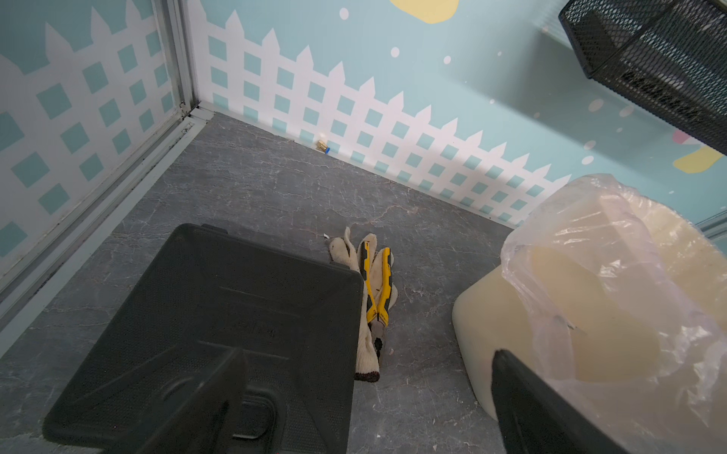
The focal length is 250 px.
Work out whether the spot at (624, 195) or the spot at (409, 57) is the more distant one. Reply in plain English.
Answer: Of the spot at (624, 195) and the spot at (409, 57), the more distant from the viewpoint is the spot at (409, 57).
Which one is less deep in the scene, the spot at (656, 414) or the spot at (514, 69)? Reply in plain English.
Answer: Of the spot at (656, 414) and the spot at (514, 69), the one in front from the camera's view is the spot at (656, 414).
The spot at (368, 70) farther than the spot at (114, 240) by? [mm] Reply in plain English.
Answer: Seen from the camera, the spot at (368, 70) lies further off than the spot at (114, 240) by about 143 mm.
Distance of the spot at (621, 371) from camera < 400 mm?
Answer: Yes.
